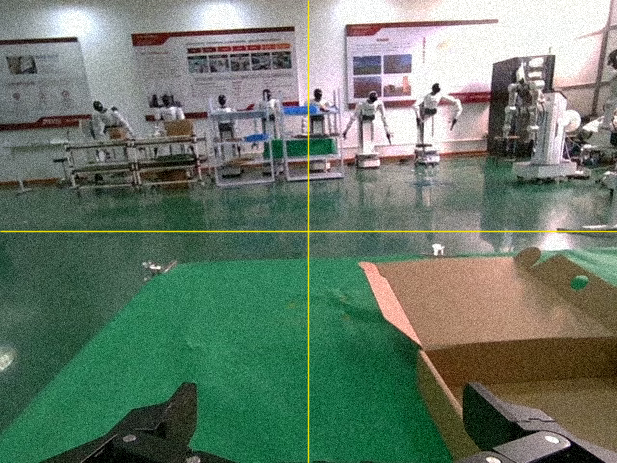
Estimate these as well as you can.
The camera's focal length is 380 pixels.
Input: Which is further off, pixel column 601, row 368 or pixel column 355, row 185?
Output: As for pixel column 601, row 368 and pixel column 355, row 185, the farther away is pixel column 355, row 185.
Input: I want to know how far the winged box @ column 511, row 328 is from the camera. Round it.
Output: The camera sees the winged box @ column 511, row 328 at a depth of 0.5 meters.
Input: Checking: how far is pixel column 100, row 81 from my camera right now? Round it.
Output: The depth of pixel column 100, row 81 is 5.5 meters.
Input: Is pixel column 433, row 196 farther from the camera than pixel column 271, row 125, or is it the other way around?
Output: Between pixel column 433, row 196 and pixel column 271, row 125, the more distant from the lens is pixel column 271, row 125.
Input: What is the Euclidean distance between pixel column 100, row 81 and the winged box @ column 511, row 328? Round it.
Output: The actual distance between pixel column 100, row 81 and the winged box @ column 511, row 328 is close to 6.4 meters.
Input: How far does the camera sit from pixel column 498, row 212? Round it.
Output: The depth of pixel column 498, row 212 is 3.5 meters.
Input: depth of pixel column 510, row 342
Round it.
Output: Relative to the camera, pixel column 510, row 342 sits at a depth of 0.4 meters.
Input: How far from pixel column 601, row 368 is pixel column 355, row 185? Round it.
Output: The direct distance between pixel column 355, row 185 and pixel column 601, row 368 works out to 4.4 meters.
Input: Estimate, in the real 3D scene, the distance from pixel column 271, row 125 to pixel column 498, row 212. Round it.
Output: Pixel column 271, row 125 and pixel column 498, row 212 sit about 3.1 meters from each other.
